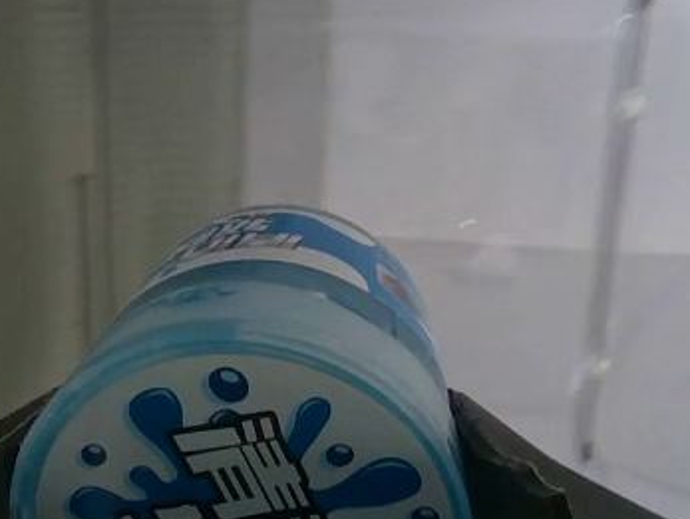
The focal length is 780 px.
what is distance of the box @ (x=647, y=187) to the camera Estimated at 61.5 centimetres.
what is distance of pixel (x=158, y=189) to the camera Estimated at 26.6 centimetres.
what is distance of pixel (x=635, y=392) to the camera Estimated at 62.0 centimetres.
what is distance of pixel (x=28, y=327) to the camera Estimated at 27.6 centimetres.
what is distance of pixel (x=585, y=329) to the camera Estimated at 66.2 centimetres.
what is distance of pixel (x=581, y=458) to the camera Estimated at 60.7 centimetres.
